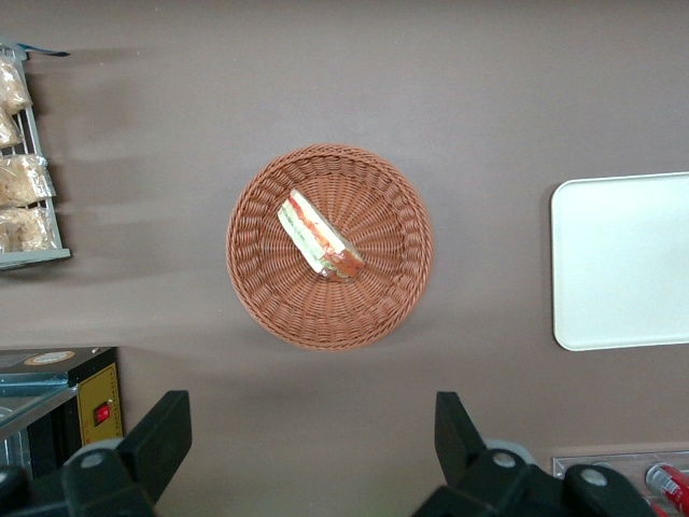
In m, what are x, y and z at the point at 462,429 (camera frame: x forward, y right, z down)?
(0.120, 0.033, 0.047)

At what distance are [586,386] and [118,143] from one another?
0.822 m

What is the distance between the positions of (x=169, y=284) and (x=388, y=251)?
34.4 cm

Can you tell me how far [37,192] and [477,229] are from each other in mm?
657

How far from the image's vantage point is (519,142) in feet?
2.060

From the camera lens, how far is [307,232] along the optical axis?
544 millimetres

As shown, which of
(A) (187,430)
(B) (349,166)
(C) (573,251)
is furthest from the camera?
(C) (573,251)

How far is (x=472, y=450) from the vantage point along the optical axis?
112 millimetres

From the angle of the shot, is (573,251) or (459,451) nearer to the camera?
(459,451)

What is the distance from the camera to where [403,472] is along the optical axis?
26.73 inches

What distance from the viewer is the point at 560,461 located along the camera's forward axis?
67.3cm

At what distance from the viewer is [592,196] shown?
634 millimetres

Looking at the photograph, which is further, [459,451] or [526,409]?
[526,409]

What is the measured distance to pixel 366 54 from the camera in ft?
2.024

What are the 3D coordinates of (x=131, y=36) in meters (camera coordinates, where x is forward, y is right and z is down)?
(0.617, -0.321, -0.339)

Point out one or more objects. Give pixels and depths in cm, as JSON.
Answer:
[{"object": "basket", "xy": [258, 292], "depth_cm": 62.4}, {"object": "tray", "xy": [624, 263], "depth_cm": 64.3}]

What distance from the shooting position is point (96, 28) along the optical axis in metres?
0.616

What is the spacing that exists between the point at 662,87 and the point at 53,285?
38.56 inches
